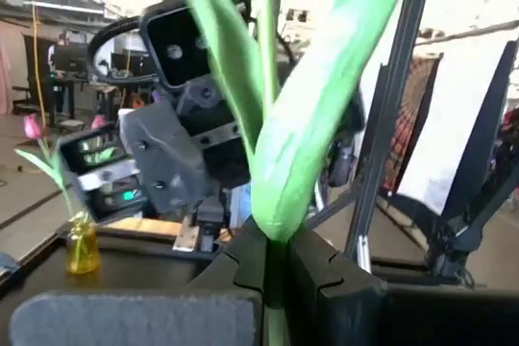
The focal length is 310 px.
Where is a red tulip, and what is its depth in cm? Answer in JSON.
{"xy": [33, 130], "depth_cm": 59.2}
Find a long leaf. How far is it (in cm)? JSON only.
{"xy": [297, 133], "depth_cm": 7.6}
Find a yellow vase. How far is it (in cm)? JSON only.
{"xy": [82, 255], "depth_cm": 65.7}
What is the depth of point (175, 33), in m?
0.182
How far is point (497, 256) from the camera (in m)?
3.003
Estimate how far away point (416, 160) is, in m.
2.918
